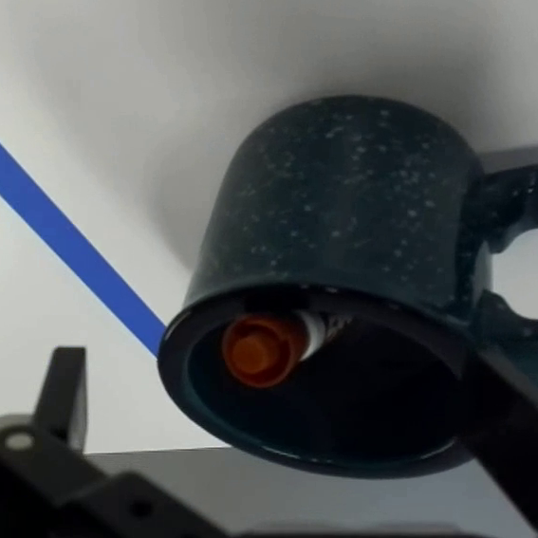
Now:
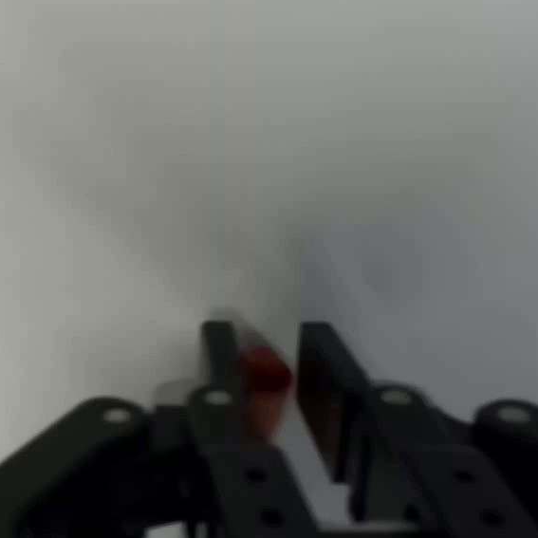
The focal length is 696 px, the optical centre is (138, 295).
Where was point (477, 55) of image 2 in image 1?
out of view
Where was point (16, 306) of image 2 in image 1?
out of view
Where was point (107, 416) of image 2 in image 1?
on the gripper
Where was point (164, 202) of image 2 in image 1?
out of view
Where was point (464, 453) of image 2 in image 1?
on the gripper
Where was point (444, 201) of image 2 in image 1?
out of view
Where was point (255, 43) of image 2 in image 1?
out of view
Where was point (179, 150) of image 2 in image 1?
out of view
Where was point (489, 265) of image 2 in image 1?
out of view
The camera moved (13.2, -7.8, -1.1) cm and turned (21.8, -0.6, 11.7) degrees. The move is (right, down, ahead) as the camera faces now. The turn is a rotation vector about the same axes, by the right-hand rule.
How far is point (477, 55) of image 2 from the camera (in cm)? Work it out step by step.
Match in image 1: out of view, so can't triangulate
Depth by eye ≈ 14.1 cm
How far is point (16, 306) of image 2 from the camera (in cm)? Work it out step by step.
Match in image 1: out of view, so can't triangulate
Depth by eye ≈ 19.4 cm
